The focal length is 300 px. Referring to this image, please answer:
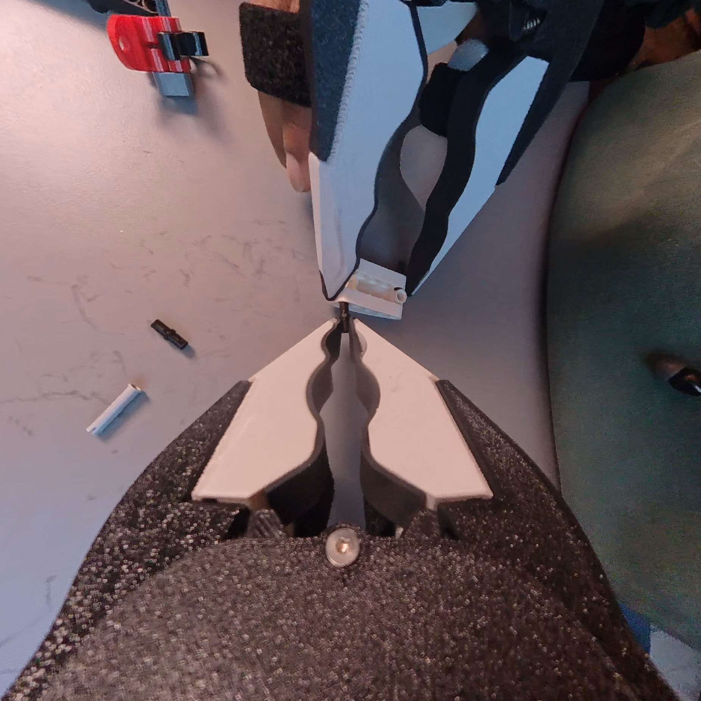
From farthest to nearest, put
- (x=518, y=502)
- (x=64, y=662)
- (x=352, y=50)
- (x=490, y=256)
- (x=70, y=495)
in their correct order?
(x=490, y=256) → (x=70, y=495) → (x=352, y=50) → (x=518, y=502) → (x=64, y=662)

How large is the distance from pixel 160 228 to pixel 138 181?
0.88 inches

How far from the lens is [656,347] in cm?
16.2

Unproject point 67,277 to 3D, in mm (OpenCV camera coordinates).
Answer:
(-120, -31, 130)

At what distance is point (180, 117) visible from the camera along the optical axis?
14.7 centimetres

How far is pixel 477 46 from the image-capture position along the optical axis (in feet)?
0.371

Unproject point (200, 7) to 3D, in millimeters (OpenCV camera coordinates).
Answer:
(-74, -169, 153)

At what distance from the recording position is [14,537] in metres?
0.119

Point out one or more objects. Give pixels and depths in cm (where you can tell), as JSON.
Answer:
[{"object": "thin black pin", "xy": [344, 317]}, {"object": "white tube", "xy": [116, 408], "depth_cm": 12.8}, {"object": "red-and-grey assembly", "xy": [155, 50], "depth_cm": 13.1}, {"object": "bench", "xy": [106, 227], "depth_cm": 13.5}]

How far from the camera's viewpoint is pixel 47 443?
4.88 inches

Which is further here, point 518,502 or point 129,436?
point 129,436

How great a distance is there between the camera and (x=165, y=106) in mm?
145

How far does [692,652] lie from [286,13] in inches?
104.20

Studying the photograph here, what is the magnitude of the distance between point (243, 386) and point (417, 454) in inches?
2.18

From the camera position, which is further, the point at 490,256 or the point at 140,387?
the point at 490,256

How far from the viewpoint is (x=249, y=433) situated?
78mm

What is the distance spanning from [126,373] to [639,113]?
0.342 metres

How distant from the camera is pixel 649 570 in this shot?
162mm
